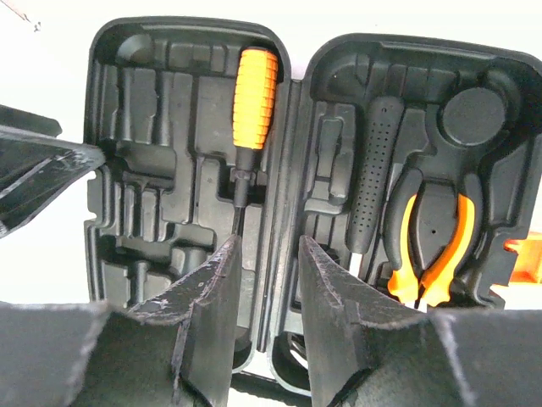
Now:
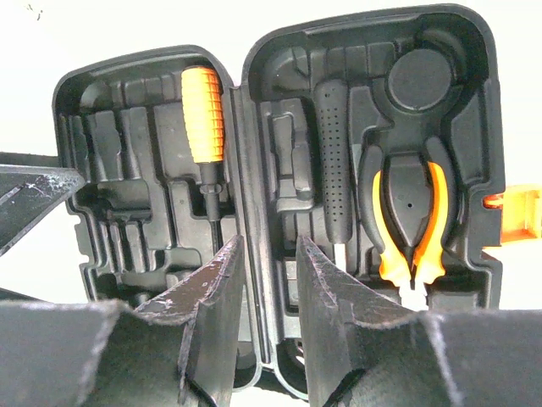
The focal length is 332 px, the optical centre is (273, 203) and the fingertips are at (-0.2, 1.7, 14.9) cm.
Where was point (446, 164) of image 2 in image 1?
[478, 201]
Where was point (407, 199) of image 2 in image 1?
[433, 226]
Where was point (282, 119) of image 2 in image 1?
[332, 122]
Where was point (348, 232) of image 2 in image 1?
[368, 244]
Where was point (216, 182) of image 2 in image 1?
[251, 170]
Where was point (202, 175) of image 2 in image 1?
[238, 159]
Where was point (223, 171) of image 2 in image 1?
[261, 160]
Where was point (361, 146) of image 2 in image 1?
[402, 166]
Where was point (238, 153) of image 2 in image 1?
[282, 147]
